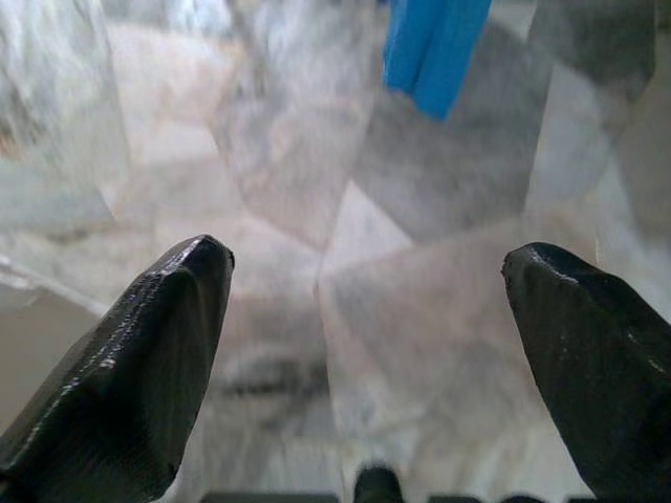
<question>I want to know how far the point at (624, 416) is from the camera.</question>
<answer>0.064 m.</answer>
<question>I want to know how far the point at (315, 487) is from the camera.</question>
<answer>0.652 m.</answer>
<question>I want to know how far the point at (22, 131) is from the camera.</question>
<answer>0.906 m.</answer>
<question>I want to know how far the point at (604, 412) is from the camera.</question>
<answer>0.068 m.</answer>
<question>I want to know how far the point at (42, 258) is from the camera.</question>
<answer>0.816 m.</answer>
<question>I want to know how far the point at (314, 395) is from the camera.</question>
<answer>0.694 m.</answer>
